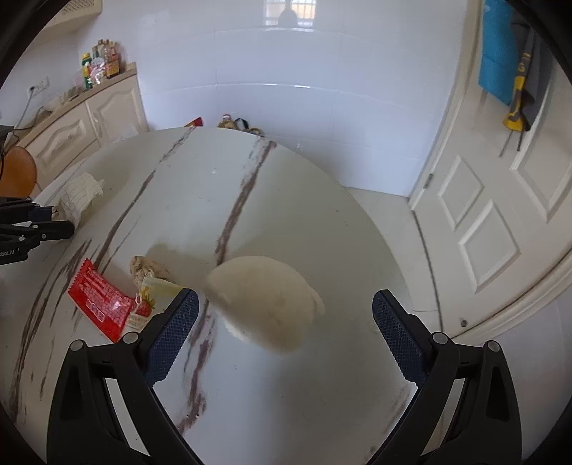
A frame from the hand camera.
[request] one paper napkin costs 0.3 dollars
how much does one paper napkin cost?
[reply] 0.3 dollars
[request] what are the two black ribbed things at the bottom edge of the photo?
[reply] the gripper's fingers
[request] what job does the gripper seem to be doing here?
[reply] it looks like it's picking up crumpled litter from a table.
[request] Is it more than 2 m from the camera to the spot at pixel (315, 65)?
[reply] No.
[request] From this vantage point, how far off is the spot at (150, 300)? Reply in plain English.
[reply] Measured from the camera, the spot at (150, 300) is 0.117 m away.
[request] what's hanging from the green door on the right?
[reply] the door is white, not green; some blue and dark cloth and a yellow-handled item hang there
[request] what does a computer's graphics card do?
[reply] it handles drawing the images and video that show up on the screen.
